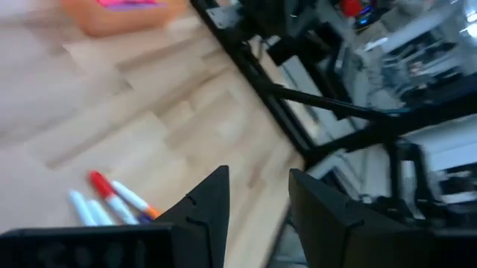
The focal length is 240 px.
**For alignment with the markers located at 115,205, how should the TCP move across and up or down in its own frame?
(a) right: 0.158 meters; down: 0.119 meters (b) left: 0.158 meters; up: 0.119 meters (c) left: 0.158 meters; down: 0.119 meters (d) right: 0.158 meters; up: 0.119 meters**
c

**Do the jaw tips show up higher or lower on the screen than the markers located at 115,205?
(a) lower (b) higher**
b

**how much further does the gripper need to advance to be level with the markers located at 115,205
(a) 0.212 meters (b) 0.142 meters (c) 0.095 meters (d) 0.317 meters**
b

